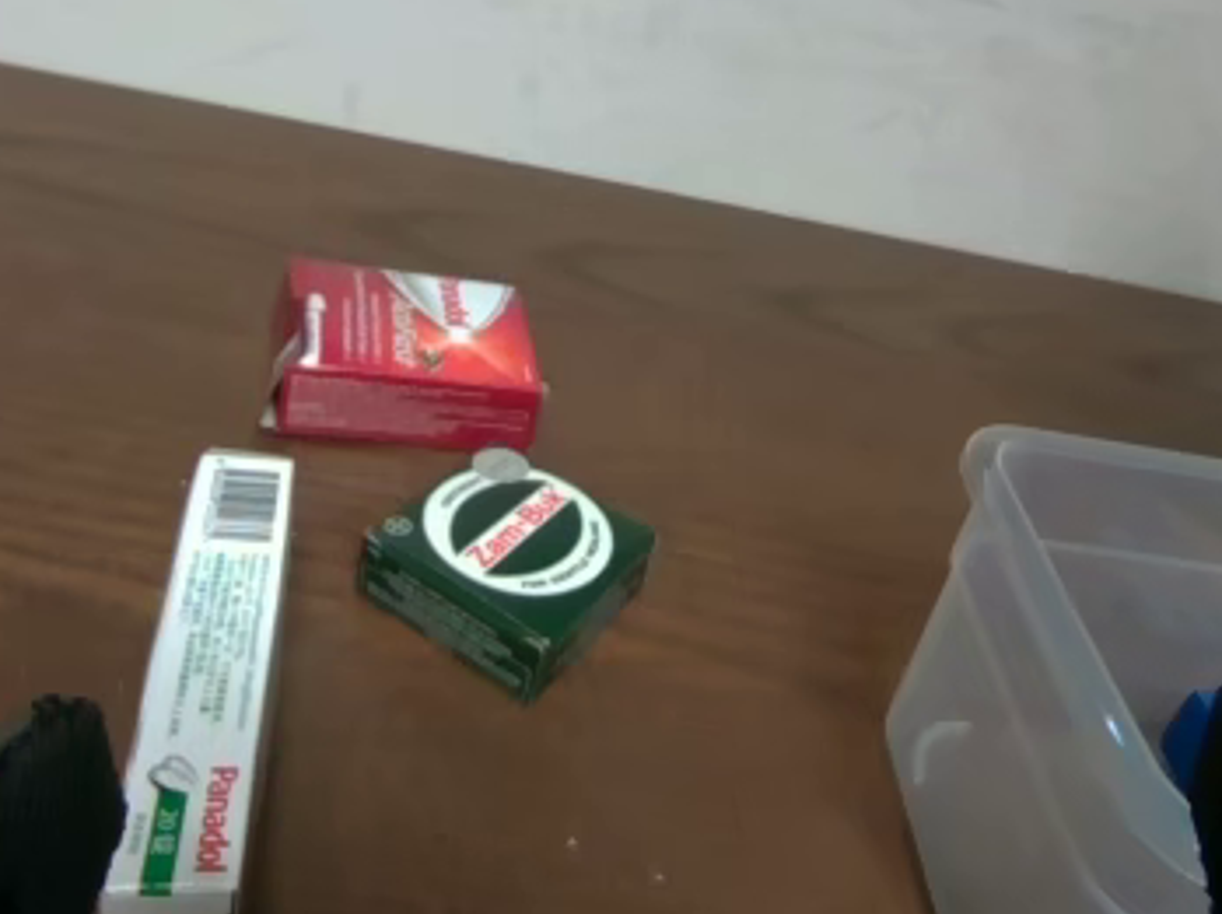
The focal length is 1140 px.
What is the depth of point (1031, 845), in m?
0.25
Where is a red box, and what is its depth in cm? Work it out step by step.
Position in the image: (404, 348)
Opposite edges: (279, 344), (536, 371)
Apparent size = √((536 − 279)² + (371 − 344)²) = 258 px
Real size ≈ 8.6 cm
Distance from the camera = focal length × real size / apparent size = 1140 × 8.6 / 258 = 38.0 cm
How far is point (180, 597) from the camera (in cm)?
25.0
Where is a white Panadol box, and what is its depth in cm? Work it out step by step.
Position in the image: (204, 712)
Opposite edges: (142, 706), (263, 727)
Apparent size = √((263 − 142)² + (727 − 706)²) = 123 px
Real size ≈ 2.4 cm
Distance from the camera = focal length × real size / apparent size = 1140 × 2.4 / 123 = 22.2 cm
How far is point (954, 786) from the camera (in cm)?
28.5
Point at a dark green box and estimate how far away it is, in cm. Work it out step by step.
Position in the image: (505, 565)
Opposite edges: (419, 503), (602, 625)
Apparent size = √((602 − 419)² + (625 − 503)²) = 220 px
Real size ≈ 6.4 cm
Distance from the camera = focal length × real size / apparent size = 1140 × 6.4 / 220 = 33.2 cm
